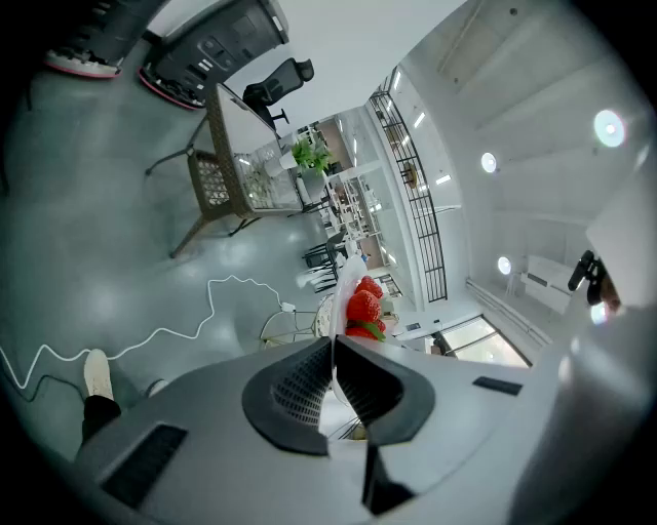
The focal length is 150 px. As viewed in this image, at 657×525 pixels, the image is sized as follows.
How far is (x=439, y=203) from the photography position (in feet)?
14.978

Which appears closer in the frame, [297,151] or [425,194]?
[297,151]

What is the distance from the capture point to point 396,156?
13.839 ft

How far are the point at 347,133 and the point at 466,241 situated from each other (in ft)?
20.086

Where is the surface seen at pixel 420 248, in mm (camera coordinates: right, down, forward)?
(2923, -433, 4612)

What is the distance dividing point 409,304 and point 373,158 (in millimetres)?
5319

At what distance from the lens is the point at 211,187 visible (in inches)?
25.19

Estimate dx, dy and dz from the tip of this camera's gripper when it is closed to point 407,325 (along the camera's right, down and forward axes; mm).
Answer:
(2627, 2134, 4681)

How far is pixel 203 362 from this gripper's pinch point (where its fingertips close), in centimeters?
101.8

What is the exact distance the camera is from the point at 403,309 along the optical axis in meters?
5.280

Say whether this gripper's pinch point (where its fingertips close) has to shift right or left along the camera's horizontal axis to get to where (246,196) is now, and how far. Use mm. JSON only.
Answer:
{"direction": "left", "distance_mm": 284}

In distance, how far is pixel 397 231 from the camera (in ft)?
15.302

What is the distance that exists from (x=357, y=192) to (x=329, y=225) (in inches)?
58.72

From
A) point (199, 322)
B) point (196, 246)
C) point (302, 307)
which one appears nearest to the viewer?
point (199, 322)

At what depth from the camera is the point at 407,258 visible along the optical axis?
472.2 centimetres

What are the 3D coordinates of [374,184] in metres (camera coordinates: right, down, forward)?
(1.484, -2.633, 4.808)

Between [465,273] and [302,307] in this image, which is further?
[465,273]

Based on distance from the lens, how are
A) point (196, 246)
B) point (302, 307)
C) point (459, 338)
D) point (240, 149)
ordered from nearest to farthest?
1. point (240, 149)
2. point (196, 246)
3. point (302, 307)
4. point (459, 338)

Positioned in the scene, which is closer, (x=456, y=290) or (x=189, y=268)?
(x=189, y=268)

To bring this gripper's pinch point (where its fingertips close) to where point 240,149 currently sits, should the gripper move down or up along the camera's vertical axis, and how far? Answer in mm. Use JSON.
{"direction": "up", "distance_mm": 494}

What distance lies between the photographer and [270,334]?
1262 mm

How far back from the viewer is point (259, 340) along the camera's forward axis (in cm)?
111.0

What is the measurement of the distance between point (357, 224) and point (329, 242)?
285.2 cm

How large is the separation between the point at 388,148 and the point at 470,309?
19.870ft

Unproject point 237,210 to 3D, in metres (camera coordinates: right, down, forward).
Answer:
(-0.316, -0.176, 0.471)

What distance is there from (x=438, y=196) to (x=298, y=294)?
18.257 feet

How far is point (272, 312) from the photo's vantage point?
4.610 ft
